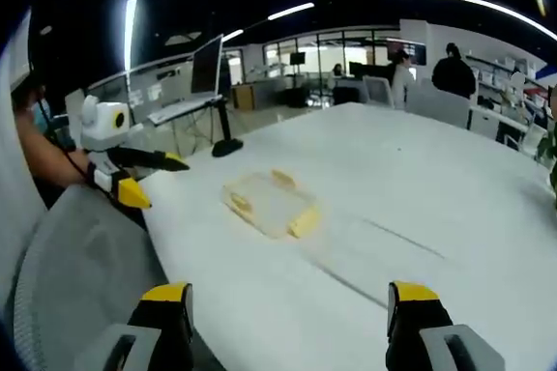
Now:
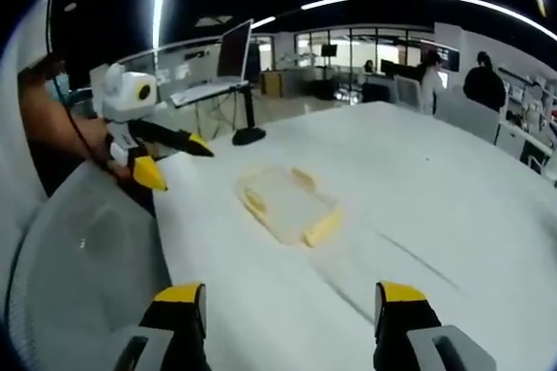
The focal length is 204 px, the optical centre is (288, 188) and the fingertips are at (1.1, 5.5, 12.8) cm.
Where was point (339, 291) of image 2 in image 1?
[332, 274]
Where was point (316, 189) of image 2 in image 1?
[296, 188]
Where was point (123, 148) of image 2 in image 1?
[106, 173]
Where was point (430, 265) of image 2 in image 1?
[417, 242]
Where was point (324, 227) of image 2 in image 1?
[307, 219]
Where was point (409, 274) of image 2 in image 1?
[398, 253]
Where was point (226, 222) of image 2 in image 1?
[214, 226]
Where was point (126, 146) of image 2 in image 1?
[108, 171]
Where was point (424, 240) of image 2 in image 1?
[406, 221]
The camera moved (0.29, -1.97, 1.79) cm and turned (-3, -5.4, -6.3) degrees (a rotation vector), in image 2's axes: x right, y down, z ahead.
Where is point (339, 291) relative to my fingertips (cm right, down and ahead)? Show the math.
In image 1: (332, 274)
Lens distortion: too large to triangulate
Estimated depth ~ 20.1 cm
Right of the camera ~ 5.6 cm
Down from the camera ~ 11.4 cm
Offset = (right, down, depth) - fingertips = (5.6, 11.4, 20.1) - (1.1, 5.5, 12.8) = (4.5, 5.9, 7.3) cm
Between the fingers? no
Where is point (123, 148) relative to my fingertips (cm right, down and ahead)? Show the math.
In image 1: (106, 173)
Lens distortion: too large to triangulate
Estimated depth ~ 18.1 cm
Right of the camera ~ -19.8 cm
Down from the camera ~ -4.8 cm
Offset = (right, down, depth) - fingertips = (-19.8, -4.8, 18.1) - (1.1, 5.5, 12.8) = (-20.9, -10.3, 5.3) cm
Between the fingers? no
